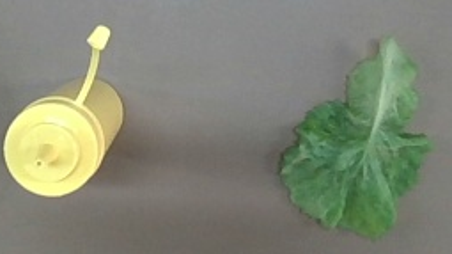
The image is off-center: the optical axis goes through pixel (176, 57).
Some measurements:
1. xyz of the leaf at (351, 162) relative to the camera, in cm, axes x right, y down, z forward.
15.0, 8.9, 58.7
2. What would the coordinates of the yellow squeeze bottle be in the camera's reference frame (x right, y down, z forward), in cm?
-7.4, 5.1, 43.2
